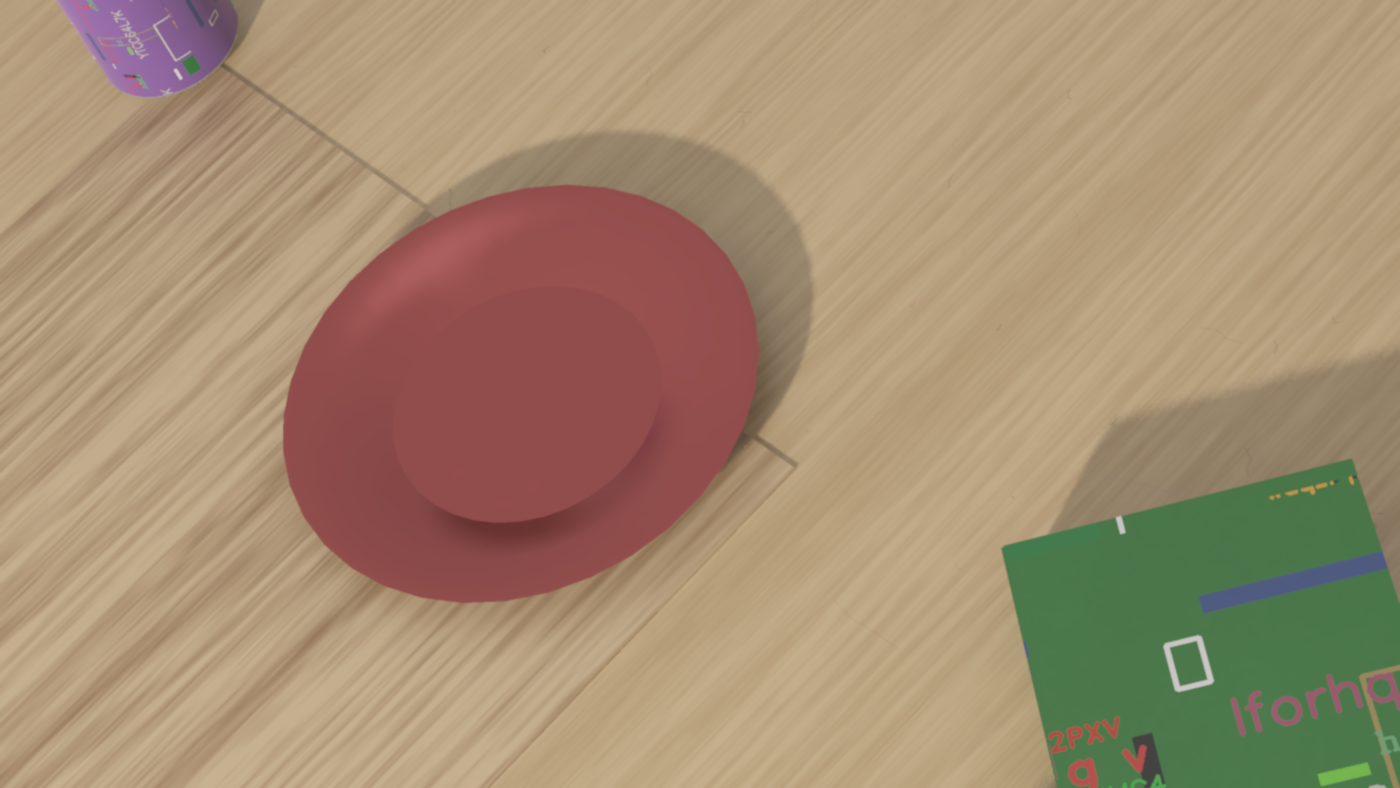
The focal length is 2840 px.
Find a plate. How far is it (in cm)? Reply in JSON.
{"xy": [520, 393], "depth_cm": 113.3}
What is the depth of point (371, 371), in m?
1.151
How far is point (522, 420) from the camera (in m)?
1.125
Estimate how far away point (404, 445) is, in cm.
113.3
